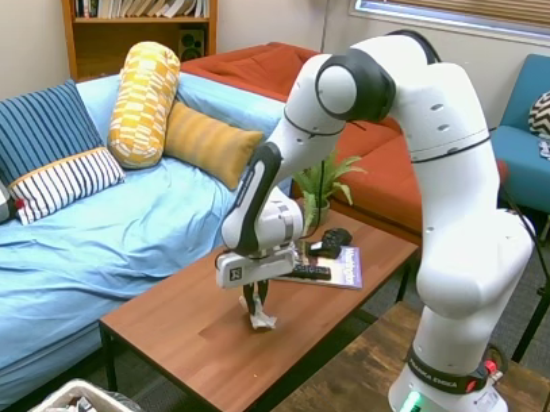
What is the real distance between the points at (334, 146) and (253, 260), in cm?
36.1
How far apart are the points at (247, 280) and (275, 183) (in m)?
0.336
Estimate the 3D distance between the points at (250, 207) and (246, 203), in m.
0.013
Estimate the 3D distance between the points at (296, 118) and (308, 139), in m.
0.046
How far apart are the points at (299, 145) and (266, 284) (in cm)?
43.9
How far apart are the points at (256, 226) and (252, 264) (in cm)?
21.9
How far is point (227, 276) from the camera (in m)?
1.227
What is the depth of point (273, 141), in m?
0.971
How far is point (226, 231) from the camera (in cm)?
109.0
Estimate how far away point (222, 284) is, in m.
1.230
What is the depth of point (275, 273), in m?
1.282
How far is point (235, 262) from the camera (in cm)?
122.1
